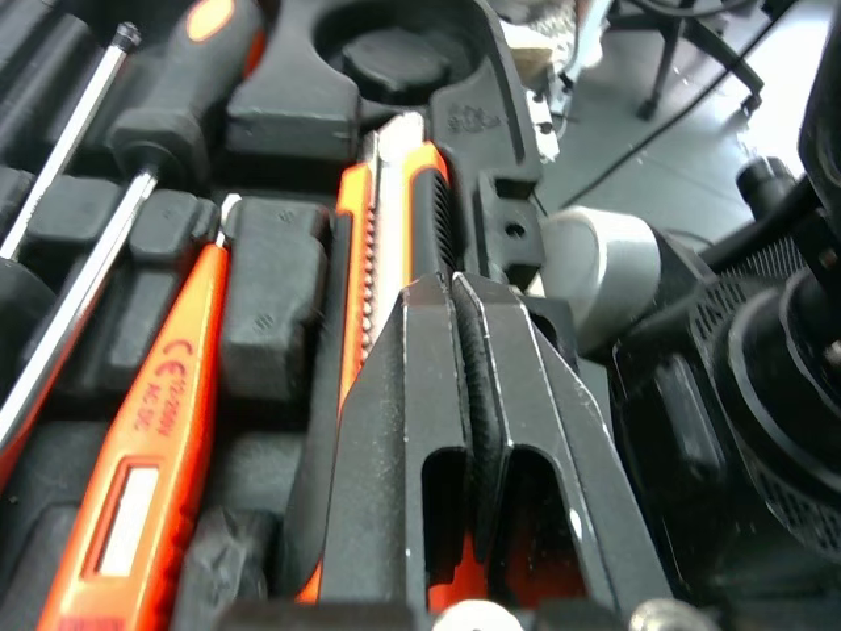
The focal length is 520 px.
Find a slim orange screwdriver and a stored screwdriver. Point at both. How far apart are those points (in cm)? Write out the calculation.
Slim orange screwdriver: at (121, 564), depth ≈ 7.5 cm
Stored screwdriver: at (396, 193), depth ≈ 12.2 cm
Gap in the image plane ≈ 7.5 cm
Depth gap = 12.2 - 7.5 = 4.7 cm
Distance = √(gap in the image plane² + depth gap²) = √(7.5² + 4.7²) = 8.9 cm
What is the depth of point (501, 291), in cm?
8.1
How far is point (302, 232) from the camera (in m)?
0.116
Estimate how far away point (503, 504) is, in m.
0.063
